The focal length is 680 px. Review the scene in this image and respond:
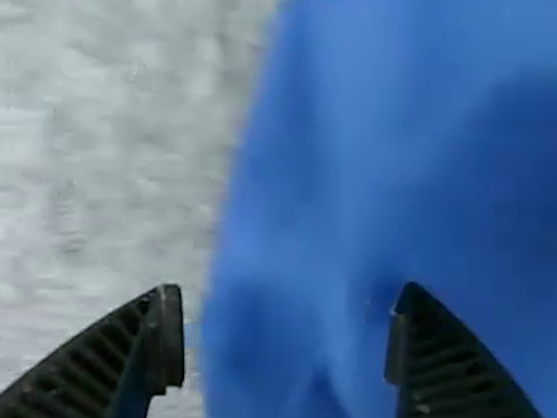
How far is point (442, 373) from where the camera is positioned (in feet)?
0.347

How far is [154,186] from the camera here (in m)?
0.153

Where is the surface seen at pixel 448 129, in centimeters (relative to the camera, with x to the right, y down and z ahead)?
(3.5, -1.6, 14.5)

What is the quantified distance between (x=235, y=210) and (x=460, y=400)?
70mm

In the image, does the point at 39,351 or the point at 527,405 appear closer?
the point at 527,405

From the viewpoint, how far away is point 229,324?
16.0cm

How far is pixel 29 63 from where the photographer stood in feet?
0.454

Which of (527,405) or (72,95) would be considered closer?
(527,405)

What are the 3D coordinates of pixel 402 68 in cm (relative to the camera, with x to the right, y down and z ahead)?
(2.5, -2.8, 14.0)

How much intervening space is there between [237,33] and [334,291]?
6.1 cm

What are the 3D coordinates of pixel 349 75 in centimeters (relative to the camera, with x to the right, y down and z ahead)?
(1.4, -2.7, 14.0)

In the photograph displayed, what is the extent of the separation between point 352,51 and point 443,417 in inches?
2.90

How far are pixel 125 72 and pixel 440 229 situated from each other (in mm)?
77

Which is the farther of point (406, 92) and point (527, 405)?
point (406, 92)

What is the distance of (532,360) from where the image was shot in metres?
0.167

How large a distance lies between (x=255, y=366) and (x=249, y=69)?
0.230ft

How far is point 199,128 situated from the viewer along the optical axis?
149mm

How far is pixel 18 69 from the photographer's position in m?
0.138

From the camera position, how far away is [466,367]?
10.7 centimetres

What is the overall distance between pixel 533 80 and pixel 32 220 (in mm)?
112

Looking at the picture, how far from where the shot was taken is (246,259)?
0.156m
